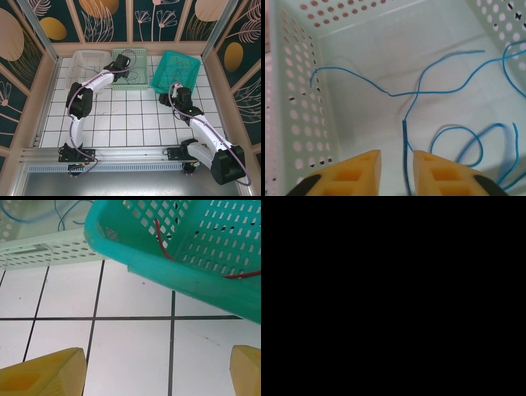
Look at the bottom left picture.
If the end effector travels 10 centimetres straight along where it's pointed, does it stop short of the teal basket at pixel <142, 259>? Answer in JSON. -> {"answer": false}
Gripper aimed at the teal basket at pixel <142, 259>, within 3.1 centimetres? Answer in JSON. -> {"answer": true}
